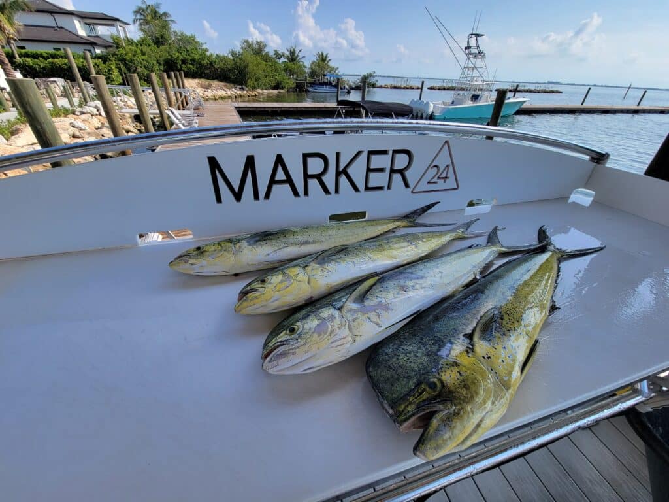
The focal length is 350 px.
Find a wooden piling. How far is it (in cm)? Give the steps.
Position in the image: (36, 114)
Edge pixels: (17, 78), (64, 165)
Size in the image = sqrt((64 - 17)^2 + (165 - 78)^2) = 99 px
Actual size ≈ 123.6 cm
Distance = focal length * actual size / size in the image = 350 * 123.6 / 99 = 437.0 cm
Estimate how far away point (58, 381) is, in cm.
210.8
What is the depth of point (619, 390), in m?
2.172
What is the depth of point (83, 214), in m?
3.002
